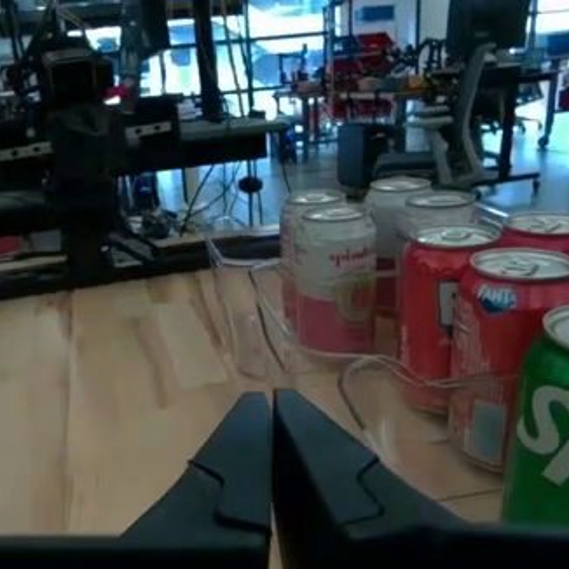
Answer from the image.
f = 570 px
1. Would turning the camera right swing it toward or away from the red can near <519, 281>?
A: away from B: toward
B
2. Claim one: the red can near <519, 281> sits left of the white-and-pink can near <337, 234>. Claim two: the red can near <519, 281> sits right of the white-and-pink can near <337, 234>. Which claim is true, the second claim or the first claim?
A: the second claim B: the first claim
A
